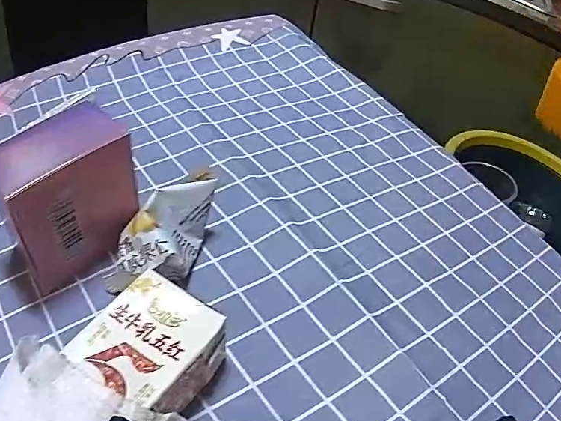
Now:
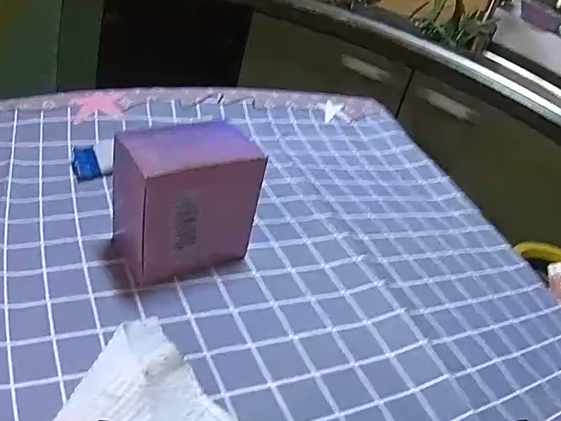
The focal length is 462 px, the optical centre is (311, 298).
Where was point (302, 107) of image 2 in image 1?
[195, 43]
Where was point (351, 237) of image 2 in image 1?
[255, 178]
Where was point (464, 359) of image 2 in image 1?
[388, 292]
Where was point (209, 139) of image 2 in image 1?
[72, 130]
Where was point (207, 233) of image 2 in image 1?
[91, 225]
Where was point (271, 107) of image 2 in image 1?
[161, 53]
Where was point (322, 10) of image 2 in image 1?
out of view
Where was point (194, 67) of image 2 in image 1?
[102, 16]
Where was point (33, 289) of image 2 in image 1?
out of view
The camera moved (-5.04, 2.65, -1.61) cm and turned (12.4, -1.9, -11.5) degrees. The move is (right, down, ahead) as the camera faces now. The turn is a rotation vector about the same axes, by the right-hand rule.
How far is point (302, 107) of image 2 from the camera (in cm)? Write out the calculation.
Same point in image 1: (195, 43)
Lens distortion: too large to triangulate
Estimated depth ≈ 49.5 cm
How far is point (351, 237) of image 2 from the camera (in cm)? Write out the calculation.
Same point in image 1: (255, 178)
Lens distortion: small
Without the rotation = (255, 178) rotated by (-12.4, 1.9, 11.5) degrees = (286, 273)
Disparity in x = 286 - 351 = -65 px
Pixels from centre = 286 - 311 = -25 px
Depth = (focal length · move right - pixels from centre · move ahead) / disparity = (462 · (-5.04) - (-25) · (-1.61)) / (-65) = (-2328.48 - 40.25) / (-65) = -2368.73 / (-65) = 36.4 cm
